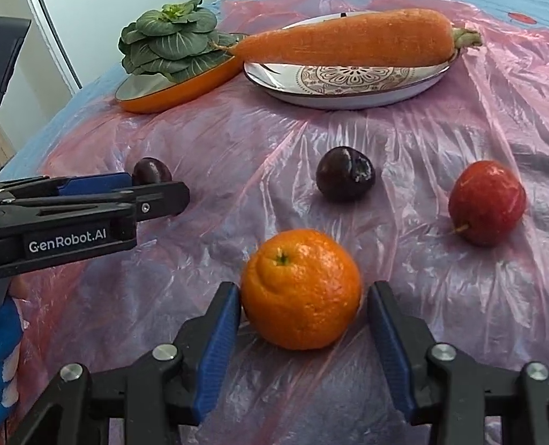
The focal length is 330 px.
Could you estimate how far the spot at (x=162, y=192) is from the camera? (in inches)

roughly 6.8 inches

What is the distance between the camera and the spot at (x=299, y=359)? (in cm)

roughly 11.3 centimeters

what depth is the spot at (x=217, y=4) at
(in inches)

roughly 25.4 inches

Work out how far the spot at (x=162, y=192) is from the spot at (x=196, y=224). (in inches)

roughly 1.0 inches

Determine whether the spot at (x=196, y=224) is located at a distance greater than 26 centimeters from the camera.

no

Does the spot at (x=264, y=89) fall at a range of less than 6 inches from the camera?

no

